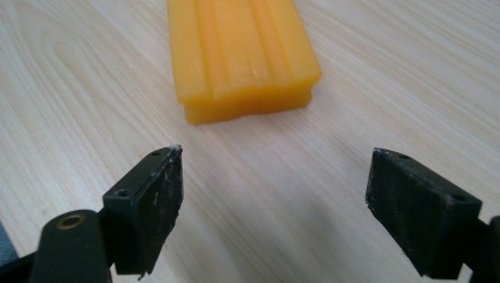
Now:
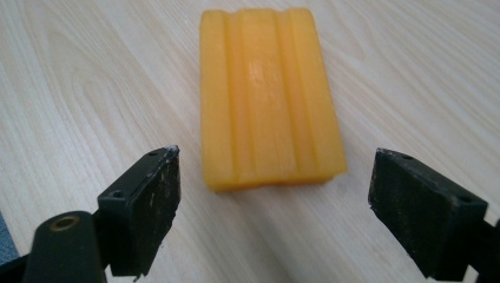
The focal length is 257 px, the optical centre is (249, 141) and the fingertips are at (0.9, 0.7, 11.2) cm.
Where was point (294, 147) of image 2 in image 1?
[266, 60]
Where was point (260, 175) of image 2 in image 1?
[234, 86]
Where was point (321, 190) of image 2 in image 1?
[303, 114]
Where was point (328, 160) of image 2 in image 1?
[301, 67]
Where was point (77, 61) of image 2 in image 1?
[46, 26]
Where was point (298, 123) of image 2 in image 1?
[269, 40]
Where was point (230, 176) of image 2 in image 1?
[204, 89]
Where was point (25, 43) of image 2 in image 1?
out of view
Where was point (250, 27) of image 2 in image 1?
out of view
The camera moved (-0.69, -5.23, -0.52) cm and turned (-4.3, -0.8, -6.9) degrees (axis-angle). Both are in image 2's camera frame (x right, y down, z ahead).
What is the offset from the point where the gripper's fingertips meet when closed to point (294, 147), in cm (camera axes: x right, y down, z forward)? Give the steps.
Match in image 1: (266, 60)
Lens distortion: small
Corrected for the turn = (266, 60) rotated by (4.3, 0.8, 6.9) degrees = (281, 41)
Parallax in y = 41 − 147 = -106 px
Pixels from centre = 41 − 141 = -100 px
Depth = (focal length × move down − pixels from centre × move ahead) / parallax = (257 × (-5.23) − (-100) × (-0.52)) / (-106) = (-1344.11 − 52) / (-106) = -1396.11 / (-106) = 13.2 cm
Right of the camera = (x − centre x) × depth / focal length = (294 − 249) × 13.2 / 257 = 2.3 cm
Down from the camera = (y − centre y) × depth / focal length = (147 − 141) × 13.2 / 257 = 0.3 cm
From the fingertips = (right, down, depth) − fingertips = (2.3, 0.3, 13.2) − (0.9, 0.7, 11.2) = (1.4, -0.4, 2.0) cm
Between the fingers? no
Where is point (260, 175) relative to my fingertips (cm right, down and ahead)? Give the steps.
Match in image 1: (234, 86)
Lens distortion: small
Corrected for the turn = (234, 86) rotated by (4.3, 0.8, 6.9) degrees = (245, 64)
Parallax in y = 64 − 175 = -111 px
Pixels from centre = 64 − 141 = -77 px
Depth = (focal length × move down − pixels from centre × move ahead) / parallax = (257 × (-5.23) − (-77) × (-0.52)) / (-111) = (-1344.11 − 40.04) / (-111) = -1384.15 / (-111) = 12.5 cm
Right of the camera = (x − centre x) × depth / focal length = (260 − 249) × 12.5 / 257 = 0.5 cm
Down from the camera = (y − centre y) × depth / focal length = (175 − 141) × 12.5 / 257 = 1.7 cm
From the fingertips = (right, down, depth) − fingertips = (0.5, 1.7, 12.5) − (0.9, 0.7, 11.2) = (-0.4, 1.0, 1.3) cm
Between the fingers? maybe
